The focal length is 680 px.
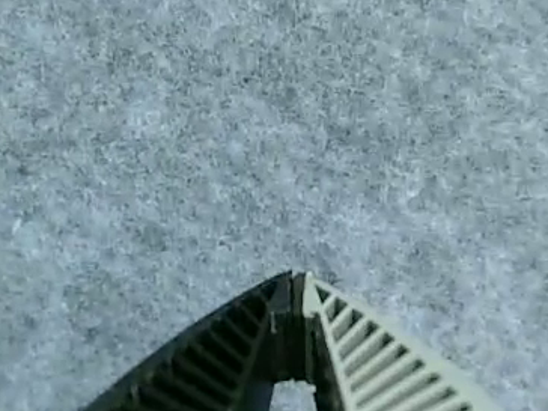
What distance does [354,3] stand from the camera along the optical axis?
0.137 metres

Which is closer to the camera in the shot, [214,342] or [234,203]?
[214,342]

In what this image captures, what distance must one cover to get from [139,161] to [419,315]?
6.2 centimetres

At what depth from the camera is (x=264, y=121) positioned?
5.36 inches

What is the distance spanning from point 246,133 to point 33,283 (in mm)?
50

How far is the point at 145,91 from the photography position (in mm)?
139

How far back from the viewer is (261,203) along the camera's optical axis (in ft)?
0.440

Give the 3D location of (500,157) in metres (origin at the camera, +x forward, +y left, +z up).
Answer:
(0.132, -0.044, 0.009)

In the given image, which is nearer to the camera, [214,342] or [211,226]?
[214,342]

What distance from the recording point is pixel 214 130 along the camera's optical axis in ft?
0.448

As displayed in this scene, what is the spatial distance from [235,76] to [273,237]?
0.033 meters

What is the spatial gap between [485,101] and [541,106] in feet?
0.036

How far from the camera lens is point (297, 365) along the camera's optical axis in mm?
117

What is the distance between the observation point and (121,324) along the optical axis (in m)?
0.134

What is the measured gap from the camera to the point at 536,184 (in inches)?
5.14

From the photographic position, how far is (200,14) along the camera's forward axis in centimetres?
13.9

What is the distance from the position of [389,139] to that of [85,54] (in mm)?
64

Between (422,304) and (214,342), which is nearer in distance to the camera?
(214,342)

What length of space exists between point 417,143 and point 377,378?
0.175 feet

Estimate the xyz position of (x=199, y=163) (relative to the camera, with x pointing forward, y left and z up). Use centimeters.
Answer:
(13.6, 1.5, 0.8)

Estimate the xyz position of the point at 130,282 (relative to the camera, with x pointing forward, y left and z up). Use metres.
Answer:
(0.135, 0.028, -0.015)
